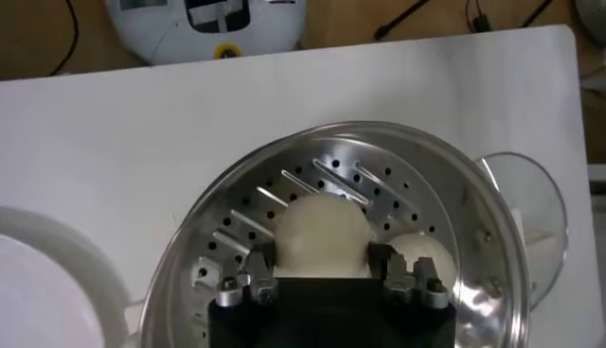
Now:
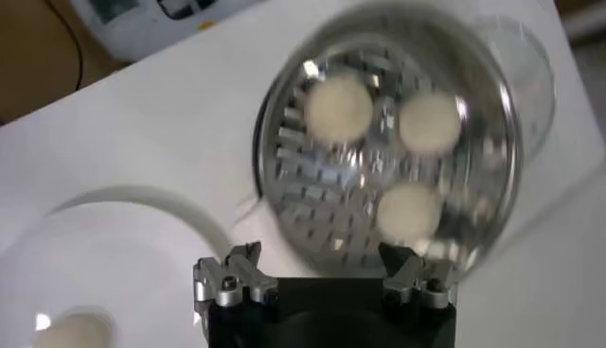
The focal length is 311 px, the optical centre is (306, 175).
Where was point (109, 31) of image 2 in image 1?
[126, 18]
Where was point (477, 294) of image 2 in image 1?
out of view
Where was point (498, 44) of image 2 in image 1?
[517, 178]
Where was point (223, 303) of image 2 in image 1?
on the gripper
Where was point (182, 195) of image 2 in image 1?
[95, 243]
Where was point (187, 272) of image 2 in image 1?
[59, 343]
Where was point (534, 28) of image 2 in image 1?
[558, 173]
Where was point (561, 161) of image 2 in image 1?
[553, 326]
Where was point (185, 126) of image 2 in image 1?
[130, 162]
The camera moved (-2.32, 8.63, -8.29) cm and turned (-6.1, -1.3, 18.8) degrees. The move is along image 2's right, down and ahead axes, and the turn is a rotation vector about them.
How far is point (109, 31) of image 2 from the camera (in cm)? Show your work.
Match in image 1: (126, 18)
Lens distortion: small
Corrected for the turn = (126, 18) rotated by (6.1, 1.3, -18.8) degrees = (79, 47)
Shift in x = 79 − 109 = -30 px
Pixels from centre = 79 − 306 = -227 px
Depth = (focal length × move right − pixels from centre × move ahead) / shift = (311 × (-2.32) − (-227) × (-8.29)) / (-30) = (-721.52 − 1881.83) / (-30) = -2603.35 / (-30) = 86.8 cm
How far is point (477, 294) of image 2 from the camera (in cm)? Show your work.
Match in image 1: out of view, so can't triangulate
Depth ≈ 55.5 cm
